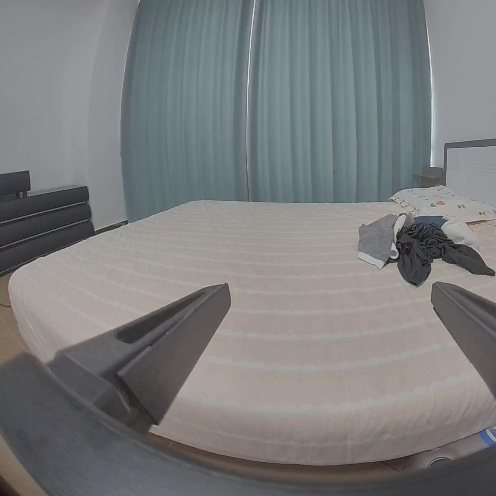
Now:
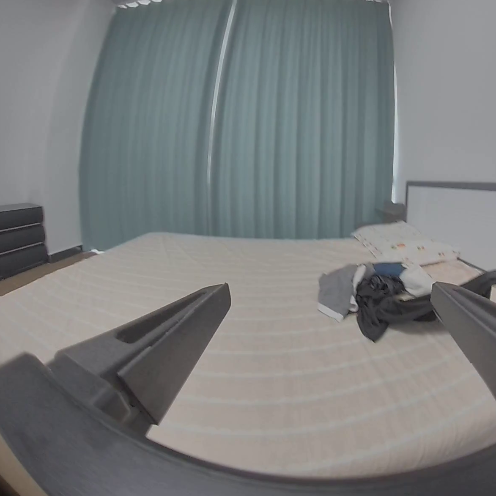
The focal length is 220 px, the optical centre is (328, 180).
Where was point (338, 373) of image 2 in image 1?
[379, 313]
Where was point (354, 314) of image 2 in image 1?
[395, 261]
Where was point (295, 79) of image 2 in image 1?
[326, 45]
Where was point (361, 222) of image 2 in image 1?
[399, 186]
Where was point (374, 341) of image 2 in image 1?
[416, 285]
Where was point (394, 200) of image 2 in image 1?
[433, 164]
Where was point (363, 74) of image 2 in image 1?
[395, 36]
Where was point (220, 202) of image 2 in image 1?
[258, 170]
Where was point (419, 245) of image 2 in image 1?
[459, 203]
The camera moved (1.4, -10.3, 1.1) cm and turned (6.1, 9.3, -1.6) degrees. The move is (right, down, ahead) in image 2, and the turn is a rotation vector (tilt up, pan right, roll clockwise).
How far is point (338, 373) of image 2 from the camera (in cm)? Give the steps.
Match in image 1: (379, 313)
Lens distortion: too large to triangulate
Depth by eye: about 41.1 cm
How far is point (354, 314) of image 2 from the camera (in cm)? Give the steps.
Match in image 1: (395, 261)
Lens distortion: too large to triangulate
Depth by eye: about 67.1 cm
